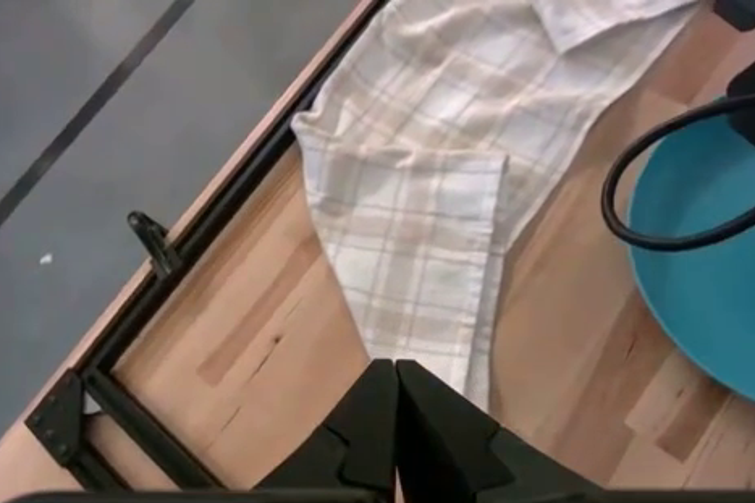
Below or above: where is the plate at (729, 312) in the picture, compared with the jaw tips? above
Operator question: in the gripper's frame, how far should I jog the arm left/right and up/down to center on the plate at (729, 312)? right: 25.4 centimeters, down: 8.1 centimeters
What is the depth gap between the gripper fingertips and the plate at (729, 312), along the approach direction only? about 24.4 centimeters
